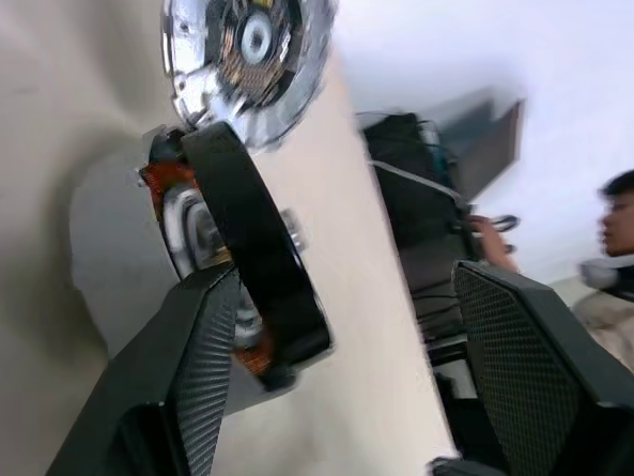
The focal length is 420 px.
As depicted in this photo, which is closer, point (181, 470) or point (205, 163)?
point (181, 470)

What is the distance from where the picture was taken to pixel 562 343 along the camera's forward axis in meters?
0.07

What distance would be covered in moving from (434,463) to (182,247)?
0.12 metres

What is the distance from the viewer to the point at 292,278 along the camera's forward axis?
99mm

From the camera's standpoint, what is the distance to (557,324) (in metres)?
0.07

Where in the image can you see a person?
(623, 249)

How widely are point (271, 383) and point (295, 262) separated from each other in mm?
40

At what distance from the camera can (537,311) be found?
0.07 metres

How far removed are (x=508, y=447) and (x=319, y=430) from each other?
0.567ft

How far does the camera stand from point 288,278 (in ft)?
0.32

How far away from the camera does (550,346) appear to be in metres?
0.07

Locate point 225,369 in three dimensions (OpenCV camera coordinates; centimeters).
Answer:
(-2.0, 2.8, 9.0)

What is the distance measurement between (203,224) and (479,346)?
0.08 metres

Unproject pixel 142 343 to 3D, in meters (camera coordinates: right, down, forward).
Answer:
(-0.028, 0.017, 0.067)

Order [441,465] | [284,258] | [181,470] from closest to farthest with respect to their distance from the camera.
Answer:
[181,470] → [284,258] → [441,465]

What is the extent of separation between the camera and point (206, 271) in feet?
0.31

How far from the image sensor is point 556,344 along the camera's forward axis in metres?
0.07

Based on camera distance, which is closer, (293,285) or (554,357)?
(554,357)
